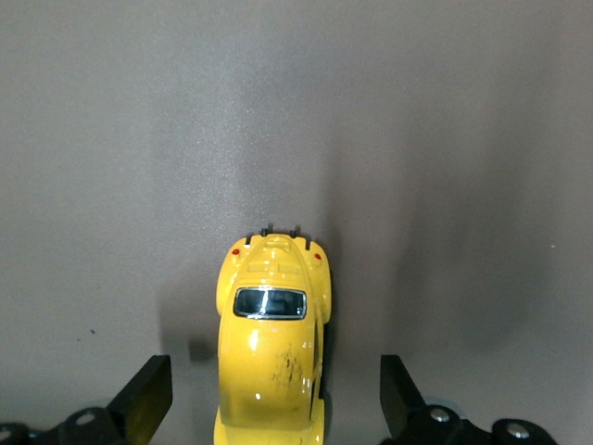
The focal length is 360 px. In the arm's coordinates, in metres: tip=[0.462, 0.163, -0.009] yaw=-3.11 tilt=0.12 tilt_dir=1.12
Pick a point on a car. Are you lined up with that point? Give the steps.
Car: at (274, 280)
Going straight down, the gripper lands at: (276, 362)
Offset right in the image ~ 0.004 m
Offset up in the image ~ 0.048 m
Image right, in the arm's axes = (cos(yaw), sin(yaw)) = (cos(-3.11), sin(-3.11)) = (-1.000, -0.032)
Image up, in the arm's axes = (-sin(yaw), cos(yaw)) = (0.032, -1.000)
Move = offset right * image right + offset up * image up = 0.004 * (-1.000, -0.032) + 0.048 * (0.032, -1.000) = (-0.002, -0.048) m
Goal = tip + move = (0.462, 0.163) + (-0.002, -0.048) = (0.460, 0.115) m
Length of the move = sqrt((-0.002)**2 + (-0.048)**2) = 0.048 m
Lined up (within 0.02 m)? 0.048 >= 0.02, so no
